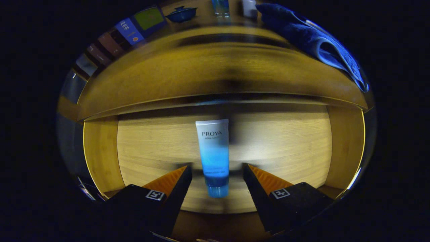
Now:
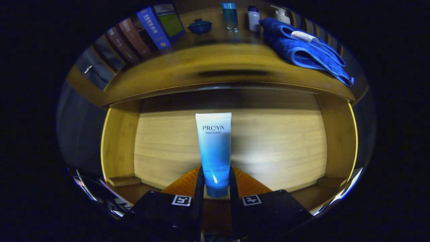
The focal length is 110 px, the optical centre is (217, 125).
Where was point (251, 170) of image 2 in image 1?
hidden
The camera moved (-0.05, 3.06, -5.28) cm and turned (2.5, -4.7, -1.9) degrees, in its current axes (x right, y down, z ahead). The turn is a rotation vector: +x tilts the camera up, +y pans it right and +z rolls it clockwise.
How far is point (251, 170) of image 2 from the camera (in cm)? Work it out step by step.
Match in image 1: hidden, so can't triangulate
Depth by eye ≈ 22.4 cm
